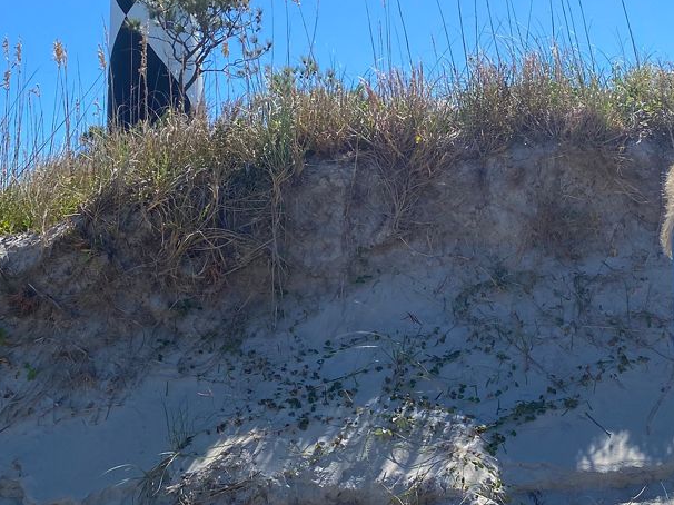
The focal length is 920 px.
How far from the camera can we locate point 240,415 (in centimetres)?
534

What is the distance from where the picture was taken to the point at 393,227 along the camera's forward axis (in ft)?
20.0

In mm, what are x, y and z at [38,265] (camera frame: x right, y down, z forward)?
(-1877, 64, 6195)

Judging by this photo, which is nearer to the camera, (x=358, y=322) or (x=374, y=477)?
(x=374, y=477)

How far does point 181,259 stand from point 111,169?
0.82m

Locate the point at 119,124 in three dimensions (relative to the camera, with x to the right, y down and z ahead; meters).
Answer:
(-1.63, -0.99, 7.18)

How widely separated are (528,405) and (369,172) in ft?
6.58

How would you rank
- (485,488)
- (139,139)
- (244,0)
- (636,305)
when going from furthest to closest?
(244,0), (139,139), (636,305), (485,488)

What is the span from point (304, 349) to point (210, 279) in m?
0.83

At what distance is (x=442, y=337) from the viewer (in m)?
5.61

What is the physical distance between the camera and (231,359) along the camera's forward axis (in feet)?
19.0

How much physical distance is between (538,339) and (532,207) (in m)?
0.99

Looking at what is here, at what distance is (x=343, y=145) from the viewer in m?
6.39

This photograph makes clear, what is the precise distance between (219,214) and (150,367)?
1.05 metres

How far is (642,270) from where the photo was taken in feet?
18.8

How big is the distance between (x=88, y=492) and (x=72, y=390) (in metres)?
0.83

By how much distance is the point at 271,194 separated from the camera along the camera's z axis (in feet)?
20.2

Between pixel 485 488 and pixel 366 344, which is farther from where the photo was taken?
pixel 366 344

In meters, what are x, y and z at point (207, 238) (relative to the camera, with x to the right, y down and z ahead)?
(-0.82, -0.10, 6.08)

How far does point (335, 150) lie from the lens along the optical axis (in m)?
6.39

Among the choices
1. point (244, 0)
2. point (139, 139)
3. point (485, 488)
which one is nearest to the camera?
point (485, 488)

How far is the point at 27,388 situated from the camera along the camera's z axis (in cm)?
588

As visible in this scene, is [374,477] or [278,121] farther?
[278,121]
